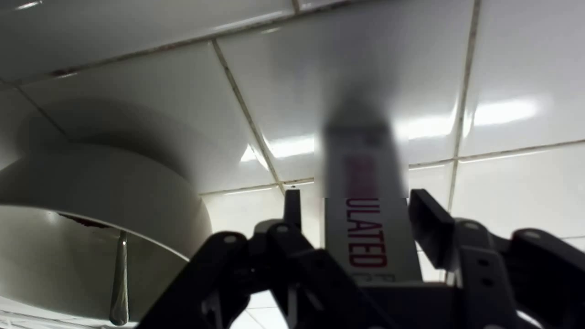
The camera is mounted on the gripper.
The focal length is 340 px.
**What distance is the point at (507,150) from the camera at?**
19.0cm.

**Is the spoon at (119,288) less than 11cm away from where the picture was taken?**
No.

**How far off is the point at (362,229) from the point at (507,150)?**
10.8cm.

